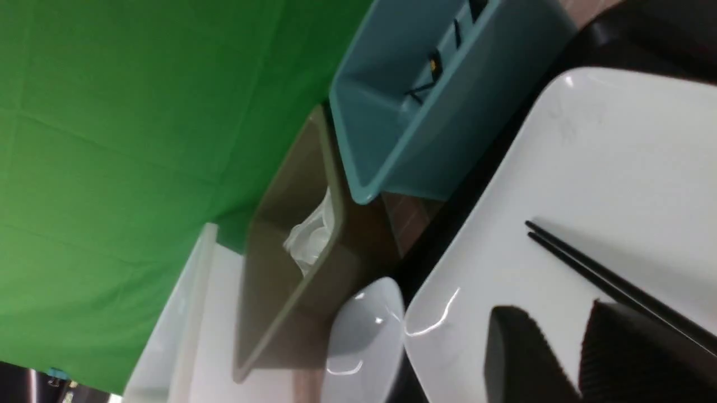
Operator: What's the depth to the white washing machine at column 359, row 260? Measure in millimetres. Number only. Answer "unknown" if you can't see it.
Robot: unknown
Operator: What's the distance to the plate at column 560, row 184 from the camera position? Measure in millimetres. Number only. Answer "unknown" if you can't see it.
Robot: 331
Operator: Distance from the chopsticks at column 605, row 279 to point column 189, row 266? Measure in millimetres. Number only. Answer "unknown" if you can't see it.
Robot: 640
